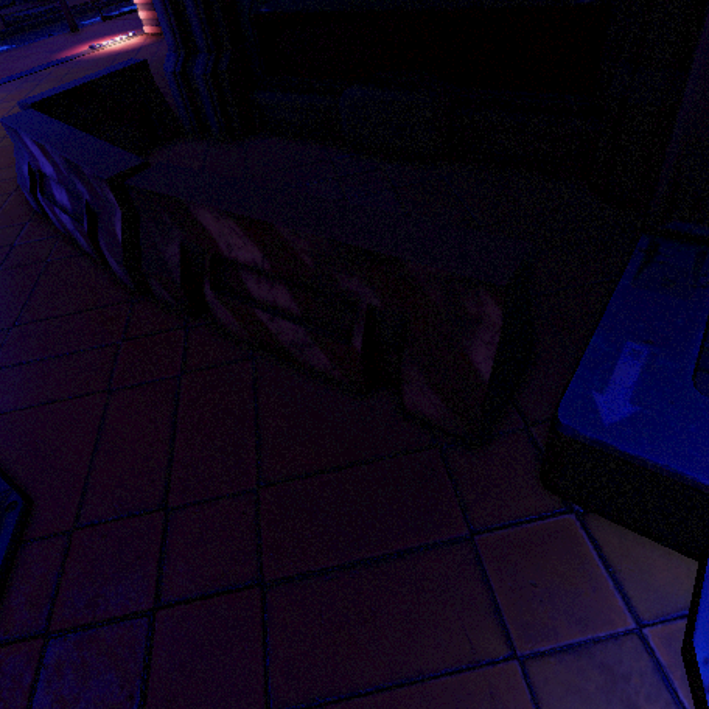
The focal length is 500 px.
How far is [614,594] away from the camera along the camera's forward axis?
1.93 m

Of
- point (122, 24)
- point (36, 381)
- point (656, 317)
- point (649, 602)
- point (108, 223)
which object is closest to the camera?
point (649, 602)

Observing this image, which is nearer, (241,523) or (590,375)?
(590,375)

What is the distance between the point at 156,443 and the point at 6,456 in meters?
0.86

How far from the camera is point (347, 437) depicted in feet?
8.36

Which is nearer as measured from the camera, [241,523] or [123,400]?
[241,523]

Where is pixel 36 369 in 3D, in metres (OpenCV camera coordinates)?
(-2.08, 0.09, 3.21)

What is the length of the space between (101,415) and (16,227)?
3.12m

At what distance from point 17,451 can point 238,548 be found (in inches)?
58.6

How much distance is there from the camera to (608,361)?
212 cm

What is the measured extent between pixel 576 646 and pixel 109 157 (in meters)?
3.77

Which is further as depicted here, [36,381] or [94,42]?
[94,42]

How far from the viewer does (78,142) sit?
368 centimetres

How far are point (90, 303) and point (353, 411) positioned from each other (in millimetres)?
2314

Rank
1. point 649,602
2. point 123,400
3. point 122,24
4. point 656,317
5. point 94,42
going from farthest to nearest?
1. point 122,24
2. point 94,42
3. point 123,400
4. point 656,317
5. point 649,602

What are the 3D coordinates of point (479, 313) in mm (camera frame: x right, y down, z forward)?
(510, -177, 2046)

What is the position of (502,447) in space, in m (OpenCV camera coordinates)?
(0.70, 0.43, 2.40)

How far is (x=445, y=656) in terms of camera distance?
185 centimetres

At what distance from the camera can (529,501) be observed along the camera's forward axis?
2206mm

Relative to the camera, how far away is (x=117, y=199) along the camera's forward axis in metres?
3.21

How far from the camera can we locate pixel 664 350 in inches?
83.5

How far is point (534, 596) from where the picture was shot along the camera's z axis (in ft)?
6.41

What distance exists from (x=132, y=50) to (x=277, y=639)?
1215 cm
